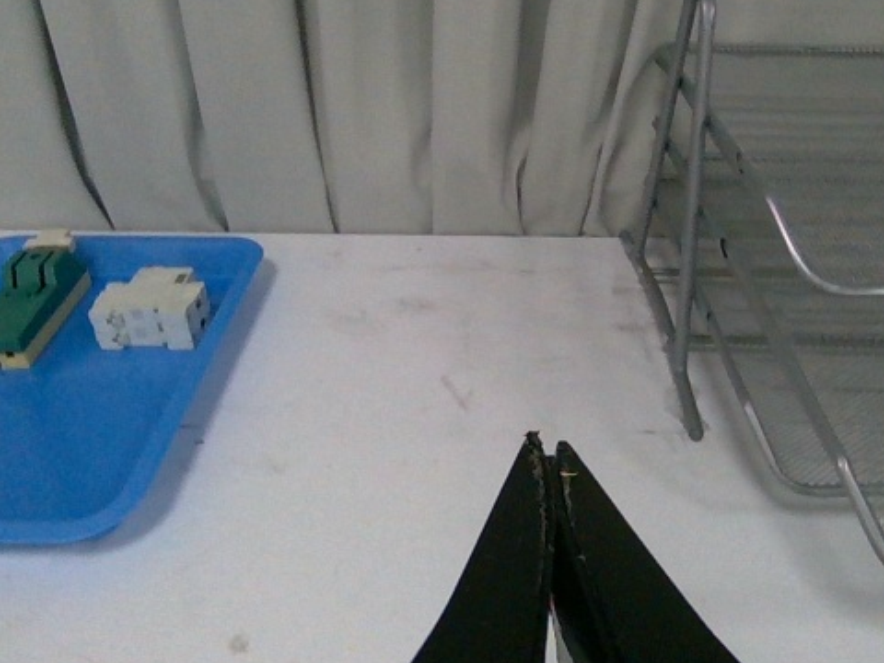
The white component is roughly 3.2 inches across.
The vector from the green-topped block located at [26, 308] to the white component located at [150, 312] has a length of 4.0 inches.
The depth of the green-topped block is 21.6 inches.
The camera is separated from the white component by 21.1 inches.
